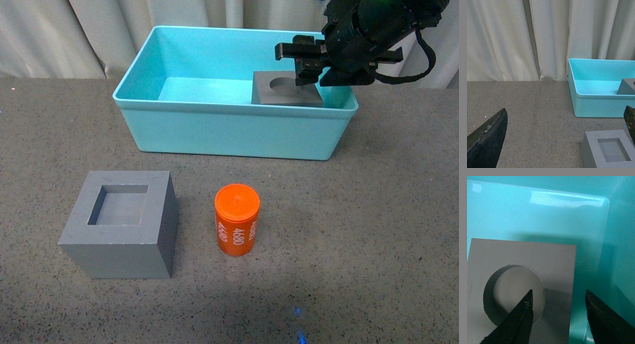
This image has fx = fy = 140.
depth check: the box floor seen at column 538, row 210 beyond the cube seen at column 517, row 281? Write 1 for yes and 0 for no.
1
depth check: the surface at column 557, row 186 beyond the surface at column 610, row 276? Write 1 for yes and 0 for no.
1
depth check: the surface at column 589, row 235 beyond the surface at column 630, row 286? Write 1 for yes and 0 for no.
1
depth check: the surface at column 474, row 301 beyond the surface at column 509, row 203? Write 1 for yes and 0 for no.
0
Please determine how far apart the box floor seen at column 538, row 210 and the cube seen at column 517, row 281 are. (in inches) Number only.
4.9
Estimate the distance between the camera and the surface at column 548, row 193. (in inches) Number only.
8.0
